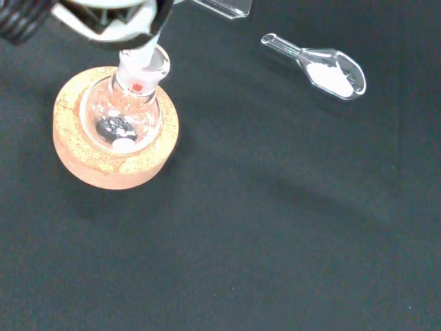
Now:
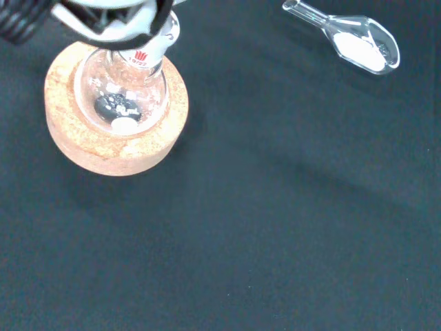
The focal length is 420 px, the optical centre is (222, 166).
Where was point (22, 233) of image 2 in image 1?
[32, 240]
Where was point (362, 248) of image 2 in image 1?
[333, 254]
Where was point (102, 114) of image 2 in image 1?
[103, 135]
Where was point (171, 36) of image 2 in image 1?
[163, 70]
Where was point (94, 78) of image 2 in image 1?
[97, 105]
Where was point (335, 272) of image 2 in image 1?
[309, 275]
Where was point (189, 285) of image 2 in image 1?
[179, 286]
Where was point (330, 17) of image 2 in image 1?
[303, 50]
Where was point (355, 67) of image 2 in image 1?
[326, 93]
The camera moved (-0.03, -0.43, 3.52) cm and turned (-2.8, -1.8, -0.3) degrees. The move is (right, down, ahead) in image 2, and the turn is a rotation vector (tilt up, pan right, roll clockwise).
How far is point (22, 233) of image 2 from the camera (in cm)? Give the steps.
In image 1: (32, 240)
Lens distortion: small
Corrected for the turn = (32, 240) rotated by (2.8, 1.8, 0.3) degrees = (49, 217)
Parallax in x = 49 − 22 = 27 px
Pixels from centre = 49 − 222 = -173 px
Depth = (focal length × move right − pixels from centre × move ahead) / parallax = (420 × (-0.03) − (-173) × 3.52) / 27 = (-12.6 − (-608.96)) / 27 = 596.36 / 27 = 22.1 cm
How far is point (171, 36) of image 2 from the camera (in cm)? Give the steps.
In image 1: (163, 70)
Lens distortion: small
Corrected for the turn = (163, 70) rotated by (2.8, 1.8, 0.3) degrees = (176, 48)
Parallax in y = 48 − 36 = 12 px
Pixels from centre = 48 − 166 = -118 px
Depth = (focal length × move down − pixels from centre × move ahead) / parallax = (420 × (-0.43) − (-118) × 3.52) / 12 = (-180.6 − (-415.36)) / 12 = 234.76 / 12 = 19.6 cm
